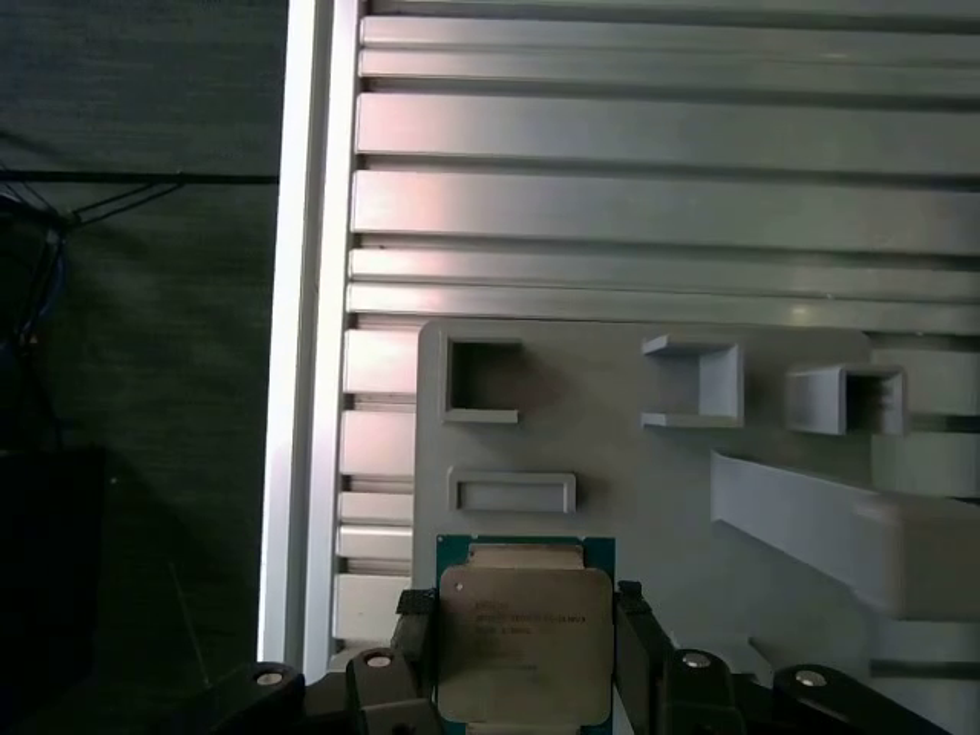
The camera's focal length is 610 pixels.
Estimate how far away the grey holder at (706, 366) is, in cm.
25.5
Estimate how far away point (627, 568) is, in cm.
28.7
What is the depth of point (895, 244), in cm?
29.7
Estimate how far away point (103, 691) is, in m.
1.136
